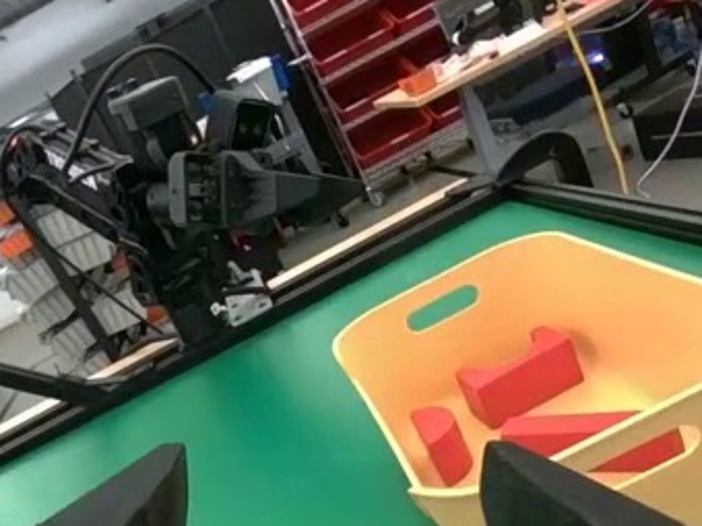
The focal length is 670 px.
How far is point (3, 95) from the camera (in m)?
4.423
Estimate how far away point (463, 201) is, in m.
0.715
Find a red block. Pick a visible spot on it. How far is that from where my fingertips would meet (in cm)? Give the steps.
Where the fingertips would meet: at (331, 468), depth ~ 10.9 cm
Red block: at (519, 384), depth ~ 36.4 cm
Forward = object depth - fingertip depth = 36.4 - 10.9 = 25.5 cm
Right of the fingertips ~ 12.7 cm
Down from the fingertips ~ -0.2 cm
Straight-line distance = sqrt(forward**2 + right**2 + down**2) = sqrt(25.5**2 + 12.7**2 + (-0.2)**2) = 28.5 cm
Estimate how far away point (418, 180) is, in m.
3.906
